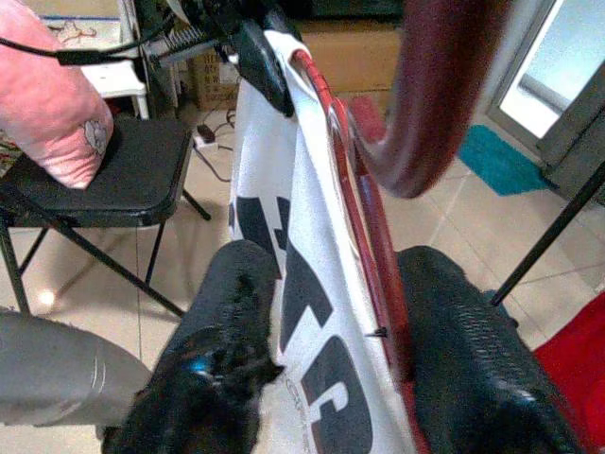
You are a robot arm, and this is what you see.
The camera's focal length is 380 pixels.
Point x=489, y=57 sits 6.7 centimetres from the camera.
Of point x=80, y=119 and point x=13, y=58, the camera is closer to point x=13, y=58.
Of point x=256, y=201 and point x=468, y=109, the one farther from the camera is point x=256, y=201.
The camera sees point x=428, y=101 at a depth of 6.7 centimetres.
